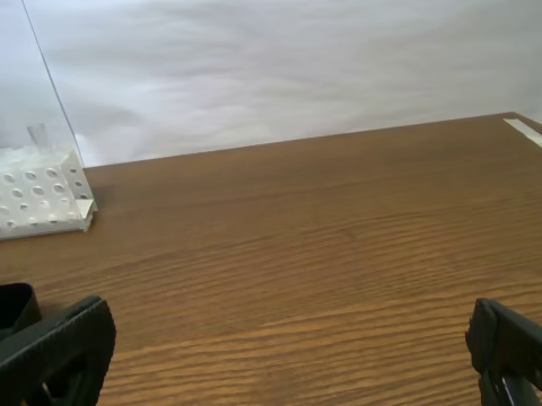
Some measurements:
1. What's the distance to pixel (367, 108) from the camera position? Use centimetres. Number only.
62.7
2. Along the viewing direction, how far away is pixel (379, 142)? Use centimetres. Number only.
60.1
3. Is the gap between the camera and pixel (513, 361) smaller than 5 centimetres?
No
4. Which is more close to camera, pixel (114, 157) or pixel (314, 329)?
pixel (314, 329)
5. Using depth, how far is pixel (294, 224) from pixel (174, 344)? Use centimetres. Number only.
18.5
